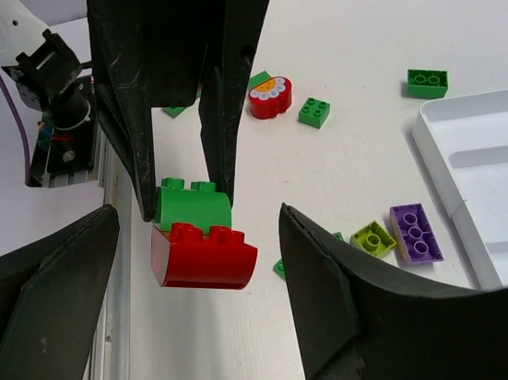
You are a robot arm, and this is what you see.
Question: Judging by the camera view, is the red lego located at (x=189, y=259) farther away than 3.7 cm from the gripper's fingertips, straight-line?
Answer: No.

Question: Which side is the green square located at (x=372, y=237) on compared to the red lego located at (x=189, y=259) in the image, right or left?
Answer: Right.

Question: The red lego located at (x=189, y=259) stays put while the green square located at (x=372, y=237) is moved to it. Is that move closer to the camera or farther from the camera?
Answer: Closer.

